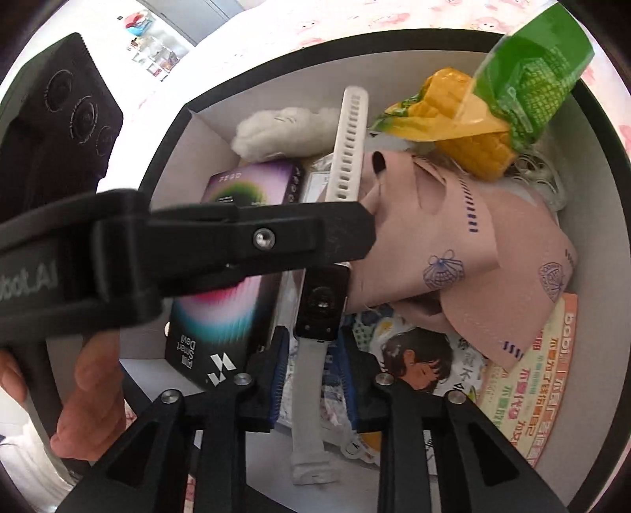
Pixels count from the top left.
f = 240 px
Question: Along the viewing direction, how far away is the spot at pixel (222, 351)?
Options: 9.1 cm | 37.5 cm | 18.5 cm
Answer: 18.5 cm

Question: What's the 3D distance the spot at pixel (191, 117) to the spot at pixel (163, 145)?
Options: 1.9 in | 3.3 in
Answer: 1.9 in

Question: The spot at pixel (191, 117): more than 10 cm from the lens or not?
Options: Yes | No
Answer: Yes

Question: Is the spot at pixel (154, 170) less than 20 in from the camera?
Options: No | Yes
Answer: Yes

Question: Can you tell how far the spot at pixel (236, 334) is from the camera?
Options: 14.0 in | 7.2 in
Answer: 7.2 in

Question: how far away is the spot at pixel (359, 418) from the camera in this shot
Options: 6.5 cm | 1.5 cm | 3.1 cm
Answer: 6.5 cm

